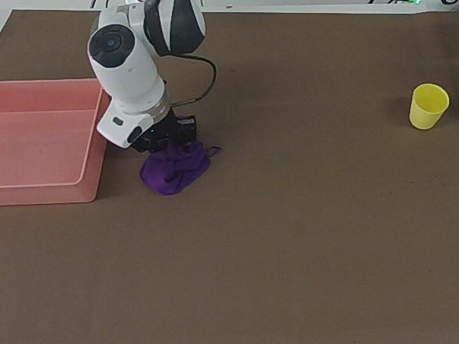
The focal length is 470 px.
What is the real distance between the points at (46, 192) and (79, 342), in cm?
26.9
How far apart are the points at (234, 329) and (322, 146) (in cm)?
39.7
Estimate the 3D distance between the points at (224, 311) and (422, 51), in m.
0.753
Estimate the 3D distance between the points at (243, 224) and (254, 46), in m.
0.465
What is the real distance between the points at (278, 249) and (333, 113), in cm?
33.2
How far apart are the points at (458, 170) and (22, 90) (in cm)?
92.7
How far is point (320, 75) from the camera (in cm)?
111.9
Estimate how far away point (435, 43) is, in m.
1.177
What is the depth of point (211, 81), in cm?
110.9
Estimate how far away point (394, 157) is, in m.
0.994
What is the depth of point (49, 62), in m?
1.129
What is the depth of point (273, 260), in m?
0.863
